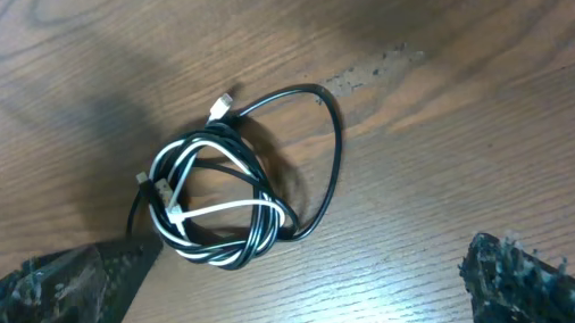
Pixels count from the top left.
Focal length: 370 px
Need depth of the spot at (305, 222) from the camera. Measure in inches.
10.8
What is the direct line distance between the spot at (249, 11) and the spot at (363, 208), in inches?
7.0
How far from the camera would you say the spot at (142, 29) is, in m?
0.324
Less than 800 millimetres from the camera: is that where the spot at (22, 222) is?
yes
